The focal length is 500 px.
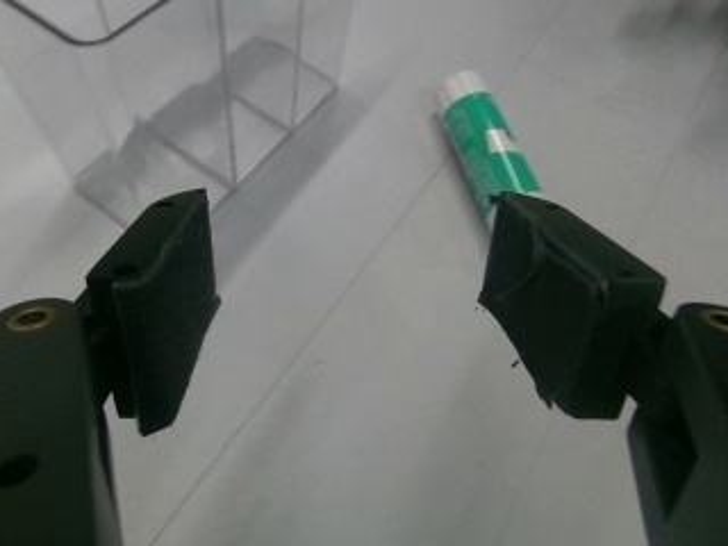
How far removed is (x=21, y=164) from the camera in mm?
202

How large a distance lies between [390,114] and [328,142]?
0.120 feet

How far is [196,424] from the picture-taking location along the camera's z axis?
0.168 metres

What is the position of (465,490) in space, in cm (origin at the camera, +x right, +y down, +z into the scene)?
(3.5, 7.5, 17.4)

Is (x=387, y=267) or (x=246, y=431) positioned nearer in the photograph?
(x=246, y=431)

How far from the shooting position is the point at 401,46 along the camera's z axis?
271 mm

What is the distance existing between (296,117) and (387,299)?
0.097m

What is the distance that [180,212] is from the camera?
0.320ft

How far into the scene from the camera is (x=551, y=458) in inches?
7.28

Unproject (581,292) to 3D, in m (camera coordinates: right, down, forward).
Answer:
(0.036, 0.003, 0.086)

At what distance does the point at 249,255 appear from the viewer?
20.1 cm

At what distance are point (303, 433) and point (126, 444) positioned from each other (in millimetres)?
61

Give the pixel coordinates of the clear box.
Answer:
[178,103]

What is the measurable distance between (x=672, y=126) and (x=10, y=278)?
326 millimetres

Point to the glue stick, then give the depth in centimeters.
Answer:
[485, 155], 21.6 centimeters

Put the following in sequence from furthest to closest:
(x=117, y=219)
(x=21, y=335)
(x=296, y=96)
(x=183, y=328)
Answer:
(x=296, y=96)
(x=117, y=219)
(x=183, y=328)
(x=21, y=335)

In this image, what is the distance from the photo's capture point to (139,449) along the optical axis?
161 mm

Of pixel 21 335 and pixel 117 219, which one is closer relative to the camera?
pixel 21 335

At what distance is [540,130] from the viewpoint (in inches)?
10.20
